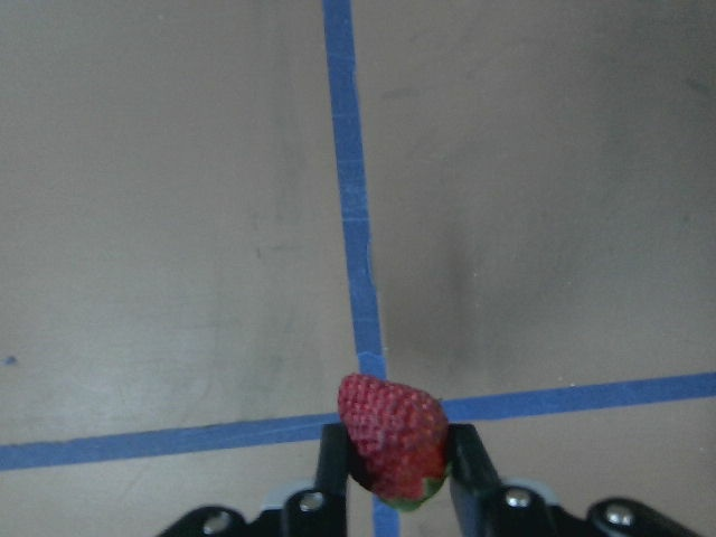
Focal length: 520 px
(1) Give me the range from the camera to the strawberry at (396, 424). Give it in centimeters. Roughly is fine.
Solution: It's roughly 14 cm from the lens.
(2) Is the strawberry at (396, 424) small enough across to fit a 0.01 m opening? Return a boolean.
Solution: False
